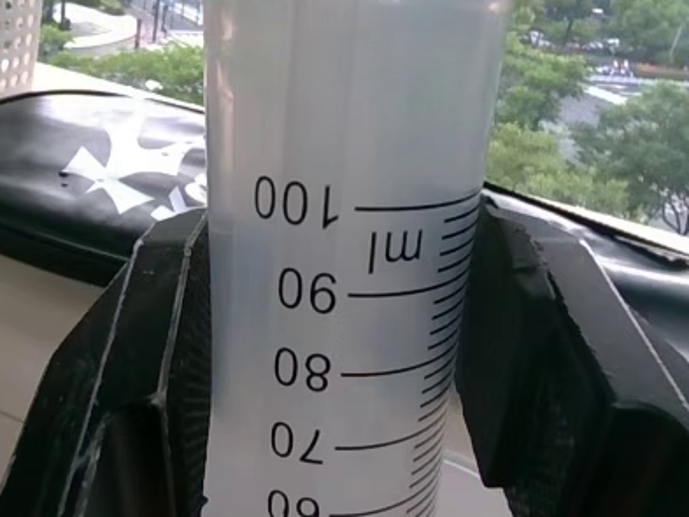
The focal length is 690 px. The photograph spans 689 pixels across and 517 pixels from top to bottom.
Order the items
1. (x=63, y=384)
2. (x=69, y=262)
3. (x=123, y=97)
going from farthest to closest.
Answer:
(x=123, y=97), (x=69, y=262), (x=63, y=384)

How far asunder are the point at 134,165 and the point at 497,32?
311 mm

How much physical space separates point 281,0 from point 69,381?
0.144 feet

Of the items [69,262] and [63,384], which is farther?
[69,262]

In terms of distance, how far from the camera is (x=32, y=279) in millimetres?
308

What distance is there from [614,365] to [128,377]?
43 mm

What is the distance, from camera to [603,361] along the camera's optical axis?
0.216 feet

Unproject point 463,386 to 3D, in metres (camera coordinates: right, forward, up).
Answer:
(0.015, 0.094, -0.016)

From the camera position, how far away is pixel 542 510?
73 millimetres

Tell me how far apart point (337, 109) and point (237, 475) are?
50 millimetres

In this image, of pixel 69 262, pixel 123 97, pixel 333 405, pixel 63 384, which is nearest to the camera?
pixel 63 384

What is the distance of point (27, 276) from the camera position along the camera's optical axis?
30.8 centimetres

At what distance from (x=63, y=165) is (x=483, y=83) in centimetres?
31.2

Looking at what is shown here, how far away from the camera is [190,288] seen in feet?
0.245

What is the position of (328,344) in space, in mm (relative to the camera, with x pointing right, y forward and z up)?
(-2, 83, -10)

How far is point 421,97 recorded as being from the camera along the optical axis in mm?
75

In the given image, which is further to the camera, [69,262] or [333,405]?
[69,262]

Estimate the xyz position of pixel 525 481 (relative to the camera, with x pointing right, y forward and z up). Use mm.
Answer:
(19, 78, -23)

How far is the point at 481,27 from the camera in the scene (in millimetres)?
76

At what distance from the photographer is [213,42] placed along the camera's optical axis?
0.078 metres

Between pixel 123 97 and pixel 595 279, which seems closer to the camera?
pixel 595 279

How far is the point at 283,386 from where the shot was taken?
0.086 metres

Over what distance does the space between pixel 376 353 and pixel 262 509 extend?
0.028 metres
